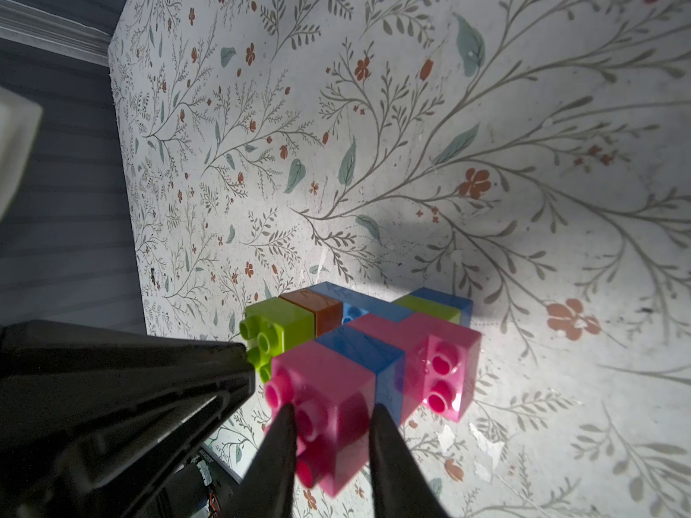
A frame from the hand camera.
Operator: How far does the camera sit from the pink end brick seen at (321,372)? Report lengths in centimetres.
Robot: 9.4cm
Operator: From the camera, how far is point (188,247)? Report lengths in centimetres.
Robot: 41.9cm
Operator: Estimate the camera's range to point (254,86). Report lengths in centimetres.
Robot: 27.0cm
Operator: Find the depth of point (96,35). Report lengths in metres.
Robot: 0.580m
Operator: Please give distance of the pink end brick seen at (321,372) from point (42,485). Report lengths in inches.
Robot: 3.0in
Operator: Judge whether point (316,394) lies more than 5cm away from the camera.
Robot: yes
